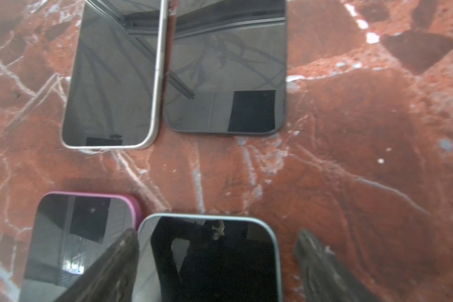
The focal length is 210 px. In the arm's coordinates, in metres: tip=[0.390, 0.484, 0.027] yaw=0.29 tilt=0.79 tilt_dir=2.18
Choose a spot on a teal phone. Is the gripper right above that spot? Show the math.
Teal phone: pixel (207, 272)
Spot straight below the gripper: (215, 236)
Gap right in the image ≈ -0.004 m
Gap up in the image ≈ -0.016 m
Image right, in the arm's axes = (cos(yaw), sin(yaw)) = (cos(0.29), sin(0.29)) = (0.958, 0.286)
Image up, in the arm's axes = (-sin(yaw), cos(yaw)) = (-0.286, 0.958)
Move = gap right × image right + gap up × image up = -0.004 × (0.958, 0.286) + (-0.016) × (-0.286, 0.958) = (0.001, -0.016) m
Goal = tip + move = (0.390, 0.484) + (0.001, -0.016) = (0.391, 0.468) m
Distance to move = √(0.001² + (-0.016)²) = 0.016 m
Lined up (within 0.02 m)? 0.016 < 0.02, so yes
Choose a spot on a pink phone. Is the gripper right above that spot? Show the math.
Pink phone: pixel (82, 222)
Spot straight below the gripper: (215, 236)
Gap right in the image ≈ -0.079 m
Gap up in the image ≈ 0.003 m
Image right, in the arm's axes = (cos(yaw), sin(yaw)) = (cos(0.29), sin(0.29)) = (0.958, 0.286)
Image up, in the arm's axes = (-sin(yaw), cos(yaw)) = (-0.286, 0.958)
Move = gap right × image right + gap up × image up = -0.079 × (0.958, 0.286) + 0.003 × (-0.286, 0.958) = (-0.077, -0.020) m
Goal = tip + move = (0.390, 0.484) + (-0.077, -0.020) = (0.313, 0.464) m
Distance to move = √((-0.077)² + (-0.020)²) = 0.080 m
Lined up (within 0.02 m)? 0.080 ≥ 0.02, so no
